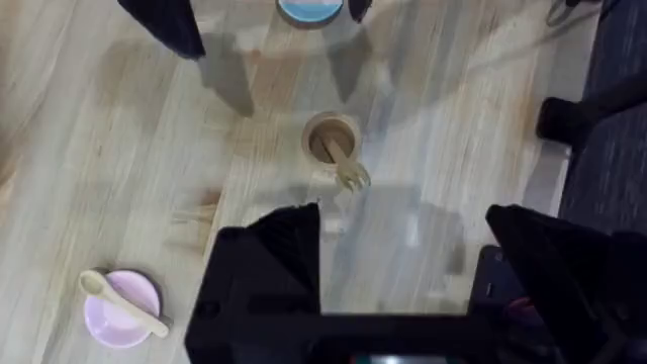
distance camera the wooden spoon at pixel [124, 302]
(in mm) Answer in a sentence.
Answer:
Measured from the camera, the wooden spoon at pixel [124, 302] is 375 mm away.
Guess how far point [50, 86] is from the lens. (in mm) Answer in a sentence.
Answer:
Point [50, 86] has a depth from the camera of 419 mm.
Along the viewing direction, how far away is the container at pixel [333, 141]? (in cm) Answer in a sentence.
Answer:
The container at pixel [333, 141] has a depth from the camera of 36.8 cm.
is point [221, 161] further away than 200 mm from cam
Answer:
Yes.
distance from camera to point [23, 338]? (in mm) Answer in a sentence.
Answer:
From where the picture was taken, point [23, 338] is about 392 mm away.
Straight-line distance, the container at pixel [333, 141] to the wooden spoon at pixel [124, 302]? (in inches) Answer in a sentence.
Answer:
The vector from the container at pixel [333, 141] to the wooden spoon at pixel [124, 302] has a length of 10.5 in.
